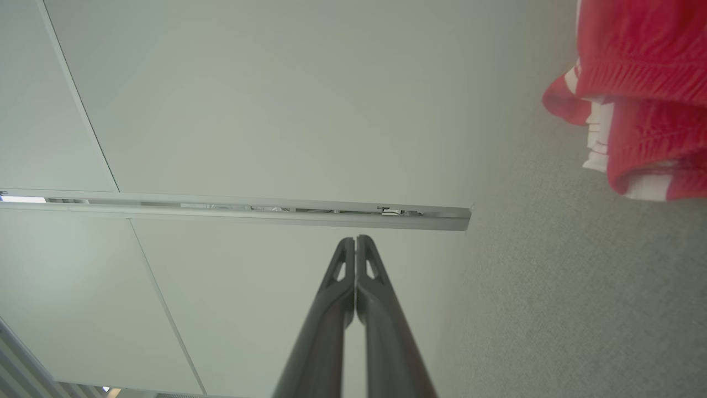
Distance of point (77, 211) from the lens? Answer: 68.3 cm
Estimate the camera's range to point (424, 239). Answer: 74.1 cm
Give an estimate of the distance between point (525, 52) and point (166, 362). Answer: 131.6 cm
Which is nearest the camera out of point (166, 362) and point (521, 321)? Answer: point (521, 321)
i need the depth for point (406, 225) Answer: 71.3 cm
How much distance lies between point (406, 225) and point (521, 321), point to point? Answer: 43.7 cm
